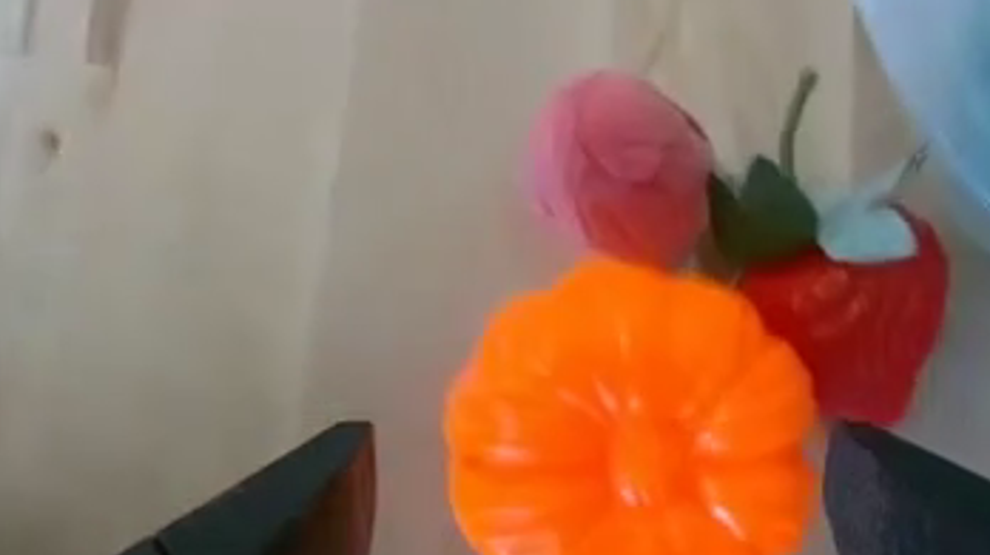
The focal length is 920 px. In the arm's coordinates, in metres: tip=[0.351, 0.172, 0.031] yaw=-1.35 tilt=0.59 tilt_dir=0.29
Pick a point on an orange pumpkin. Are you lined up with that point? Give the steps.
Orange pumpkin: pixel (632, 451)
Where the gripper would land: (618, 475)
Gap right in the image ≈ 0.002 m
Gap up in the image ≈ 0.003 m
Image right, in the arm's axes = (cos(yaw), sin(yaw)) = (cos(-1.35), sin(-1.35)) = (0.219, -0.976)
Image up, in the arm's axes = (-sin(yaw), cos(yaw)) = (0.976, 0.219)
Move = gap right × image right + gap up × image up = 0.002 × (0.219, -0.976) + 0.003 × (0.976, 0.219) = (0.003, -0.001) m
Goal = tip + move = (0.351, 0.172) + (0.003, -0.001) = (0.354, 0.171) m
Length of the move = √(0.003² + (-0.001)²) = 0.003 m
Lined up (within 0.02 m)? 0.003 < 0.02, so yes
